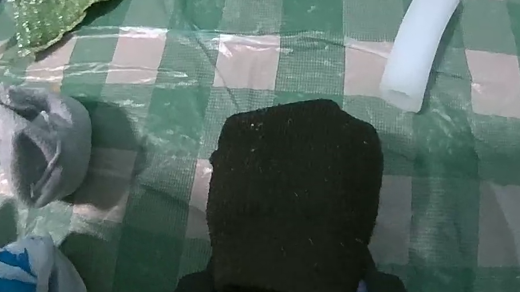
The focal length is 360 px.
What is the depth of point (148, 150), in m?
0.149
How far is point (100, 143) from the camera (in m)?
0.151
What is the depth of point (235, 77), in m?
0.155
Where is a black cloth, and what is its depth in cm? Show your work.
Position in the image: (294, 199)
Opposite edges: (206, 208), (376, 219)
Size in pixels = √((376 - 206)² + (219 - 208)²) = 170 px
Real size ≈ 4.4 cm
Depth = focal length × real size / size in pixels = 360 × 4.4 / 170 = 9.3 cm
